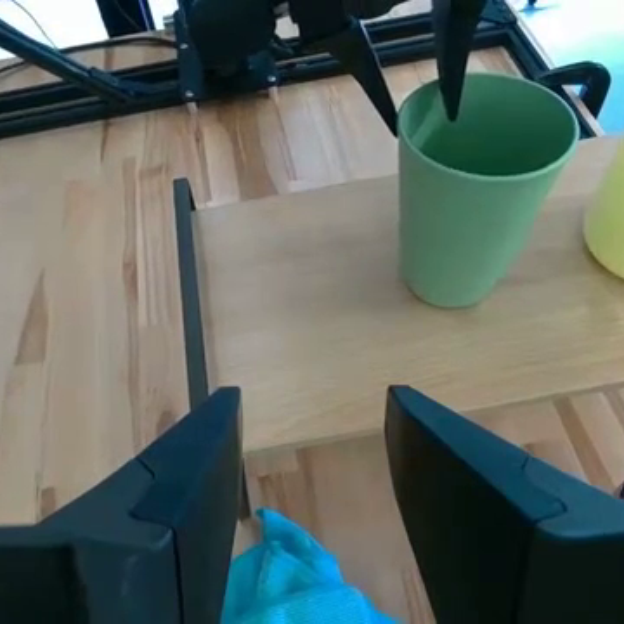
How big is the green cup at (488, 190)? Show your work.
Real size: about 12.8 cm
Edges: (488, 75), (488, 292)
Apparent size = 292 - 75 = 217 px
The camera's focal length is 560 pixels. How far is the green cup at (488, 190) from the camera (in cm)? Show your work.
Depth = focal length * real size / apparent size = 560 * 12.8 / 217 = 33.0 cm
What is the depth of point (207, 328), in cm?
37.9
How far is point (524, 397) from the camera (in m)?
0.330
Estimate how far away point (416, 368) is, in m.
0.347
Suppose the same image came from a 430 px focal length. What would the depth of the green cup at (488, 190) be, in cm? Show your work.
Depth = focal length * real size / apparent size = 430 * 12.8 / 217 = 25.4 cm
